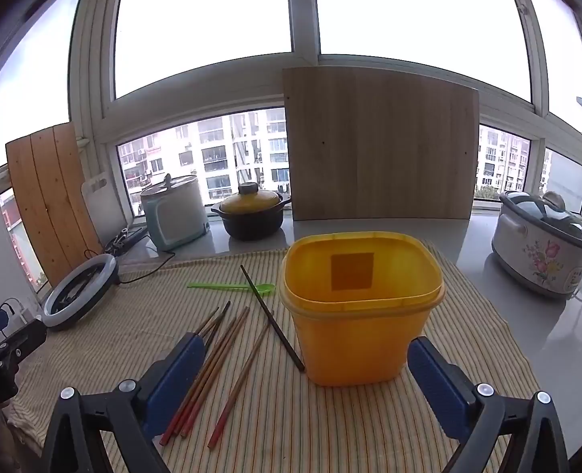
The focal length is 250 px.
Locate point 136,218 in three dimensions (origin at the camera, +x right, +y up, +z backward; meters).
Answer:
(-0.578, 0.081, -0.792)

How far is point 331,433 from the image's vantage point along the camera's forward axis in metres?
0.19

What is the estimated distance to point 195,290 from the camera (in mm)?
425

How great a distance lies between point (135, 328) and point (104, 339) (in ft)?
0.23

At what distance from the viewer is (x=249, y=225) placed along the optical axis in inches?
22.01

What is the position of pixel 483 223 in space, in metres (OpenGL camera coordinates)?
(0.593, 0.059, -0.596)

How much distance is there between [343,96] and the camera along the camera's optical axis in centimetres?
53.0

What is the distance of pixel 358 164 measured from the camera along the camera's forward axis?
1.960 feet

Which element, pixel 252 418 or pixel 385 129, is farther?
pixel 385 129

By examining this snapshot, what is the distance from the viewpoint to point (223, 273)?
0.46 m

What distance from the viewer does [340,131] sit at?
0.57 metres

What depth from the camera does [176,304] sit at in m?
0.39

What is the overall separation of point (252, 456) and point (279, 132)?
0.72m

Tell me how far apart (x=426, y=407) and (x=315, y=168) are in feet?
1.83

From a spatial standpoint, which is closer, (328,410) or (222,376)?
(328,410)

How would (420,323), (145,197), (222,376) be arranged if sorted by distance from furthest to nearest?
1. (145,197)
2. (222,376)
3. (420,323)

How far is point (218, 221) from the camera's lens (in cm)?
71.3

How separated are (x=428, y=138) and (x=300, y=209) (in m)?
0.41

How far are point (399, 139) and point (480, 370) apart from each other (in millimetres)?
549

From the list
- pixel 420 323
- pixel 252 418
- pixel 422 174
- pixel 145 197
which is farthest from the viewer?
pixel 422 174

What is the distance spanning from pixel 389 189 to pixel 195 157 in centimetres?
58.1

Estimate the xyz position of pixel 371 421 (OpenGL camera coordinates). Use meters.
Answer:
(0.082, -0.190, -0.192)

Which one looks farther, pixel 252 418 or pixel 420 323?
pixel 252 418
